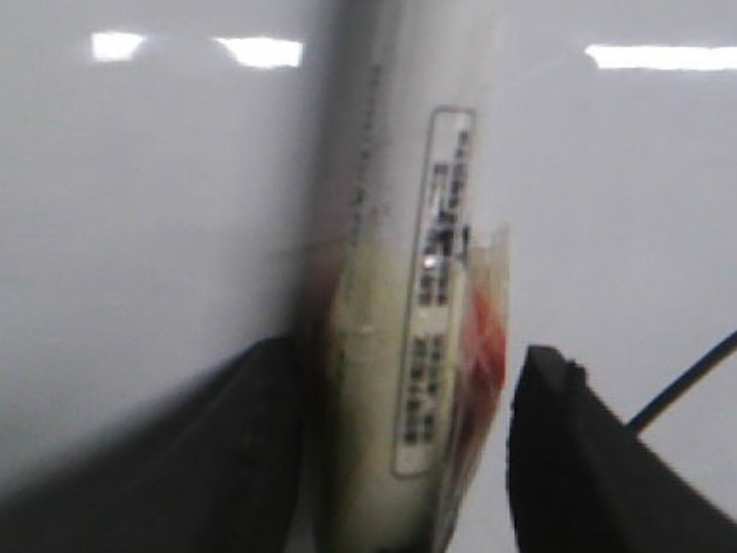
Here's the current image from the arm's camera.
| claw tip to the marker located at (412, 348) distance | 2 centimetres |
